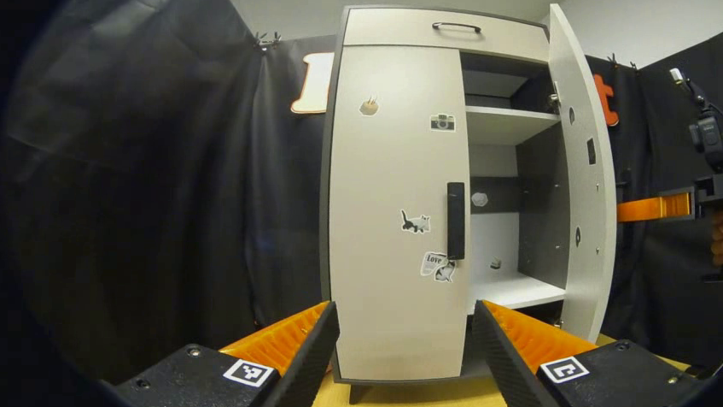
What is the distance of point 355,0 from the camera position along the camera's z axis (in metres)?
1.62

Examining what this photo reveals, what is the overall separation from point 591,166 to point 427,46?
16.80 inches

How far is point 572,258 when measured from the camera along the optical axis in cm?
41.8

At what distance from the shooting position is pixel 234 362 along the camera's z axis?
0.08 m

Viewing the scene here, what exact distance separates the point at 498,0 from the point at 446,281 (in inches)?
93.30

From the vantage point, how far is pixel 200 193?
0.70 m

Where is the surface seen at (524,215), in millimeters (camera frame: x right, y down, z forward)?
(468, 46, 689)

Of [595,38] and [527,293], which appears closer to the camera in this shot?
[527,293]

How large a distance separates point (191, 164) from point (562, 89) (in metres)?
0.93

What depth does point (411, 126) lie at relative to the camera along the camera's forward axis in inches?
18.41

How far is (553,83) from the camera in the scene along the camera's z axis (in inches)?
17.66

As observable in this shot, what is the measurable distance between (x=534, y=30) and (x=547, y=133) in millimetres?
323

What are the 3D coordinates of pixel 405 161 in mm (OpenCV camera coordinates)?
(75, -83, 465)

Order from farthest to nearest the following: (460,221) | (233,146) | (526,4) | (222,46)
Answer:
(526,4)
(233,146)
(222,46)
(460,221)

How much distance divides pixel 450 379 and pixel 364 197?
482 mm

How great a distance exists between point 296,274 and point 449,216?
698 mm

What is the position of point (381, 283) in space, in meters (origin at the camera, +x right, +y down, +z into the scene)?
(0.032, 0.160, 0.463)

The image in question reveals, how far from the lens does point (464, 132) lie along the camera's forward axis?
0.46 m

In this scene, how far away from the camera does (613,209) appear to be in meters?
0.26

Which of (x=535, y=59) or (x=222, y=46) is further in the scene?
(x=222, y=46)

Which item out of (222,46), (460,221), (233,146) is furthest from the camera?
(233,146)

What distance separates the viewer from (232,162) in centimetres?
86.8

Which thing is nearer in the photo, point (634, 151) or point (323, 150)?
point (323, 150)
